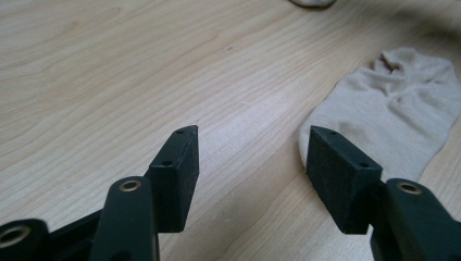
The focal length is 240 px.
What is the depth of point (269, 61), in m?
0.207
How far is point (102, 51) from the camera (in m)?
0.200
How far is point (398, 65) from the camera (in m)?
0.192
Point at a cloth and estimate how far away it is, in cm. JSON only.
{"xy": [390, 106], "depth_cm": 17.9}
